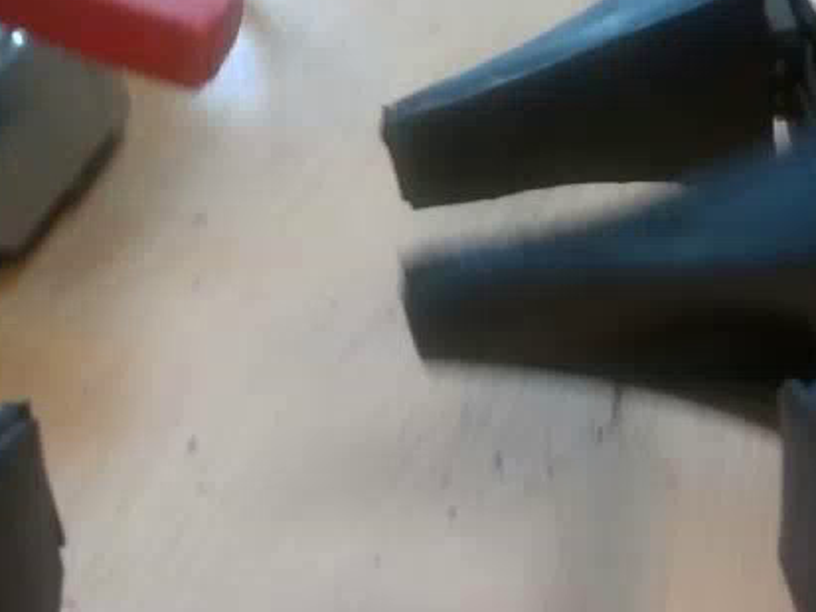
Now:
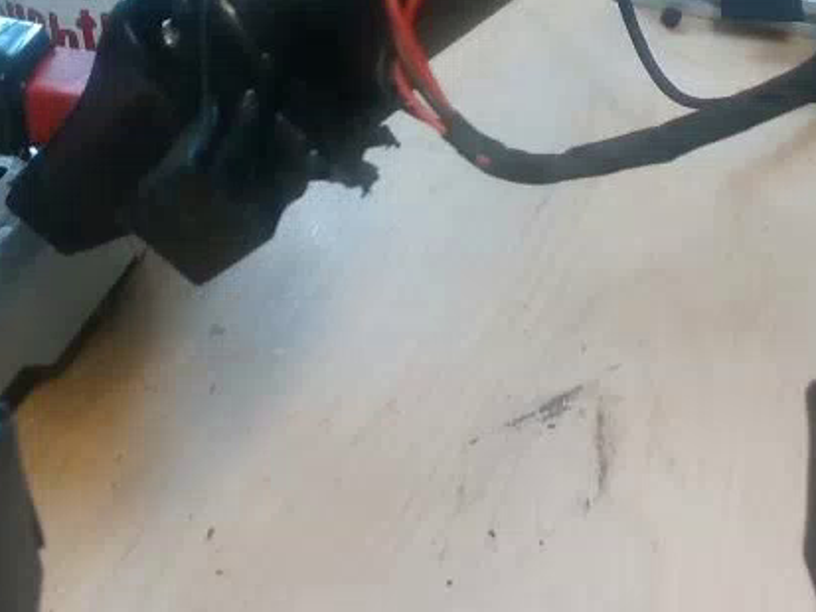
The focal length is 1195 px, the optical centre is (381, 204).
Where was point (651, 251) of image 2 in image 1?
hidden
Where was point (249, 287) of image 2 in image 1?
[236, 171]
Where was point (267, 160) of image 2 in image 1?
moved
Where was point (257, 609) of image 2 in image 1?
[243, 530]
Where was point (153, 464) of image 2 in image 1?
[128, 363]
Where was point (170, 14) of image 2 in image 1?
moved
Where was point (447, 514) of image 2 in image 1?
[450, 436]
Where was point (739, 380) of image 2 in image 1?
hidden
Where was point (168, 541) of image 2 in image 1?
[145, 450]
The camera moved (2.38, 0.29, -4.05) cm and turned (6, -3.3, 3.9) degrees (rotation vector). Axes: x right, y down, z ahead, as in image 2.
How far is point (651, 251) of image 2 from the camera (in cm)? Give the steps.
Match in image 1: hidden, so can't triangulate
Depth by eye ~ 46.2 cm
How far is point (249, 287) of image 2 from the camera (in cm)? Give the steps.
Match in image 1: (236, 171)
Lens distortion: small
Without the rotation = (236, 171) rotated by (-6, 3.3, -3.9) degrees = (307, 304)
Shift in x = 307 - 249 = 58 px
Pixels from centre = 307 - 381 = -74 px
Depth = (focal length * move right - pixels from centre * move ahead) / shift = (1195 * 2.38 - (-74) * (-4.05)) / 58 = (2844.1 - 299.7) / 58 = 2544.4 / 58 = 43.9 cm
